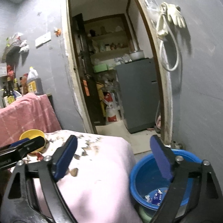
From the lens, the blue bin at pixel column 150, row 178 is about 15.9 inches away.
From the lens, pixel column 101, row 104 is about 68.4 inches away.
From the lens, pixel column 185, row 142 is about 30.0 inches away.
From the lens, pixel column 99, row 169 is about 11.3 inches away.
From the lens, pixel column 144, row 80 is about 43.6 inches away.
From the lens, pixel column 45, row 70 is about 28.0 inches away.
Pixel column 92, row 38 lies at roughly 67.4 inches from the camera.
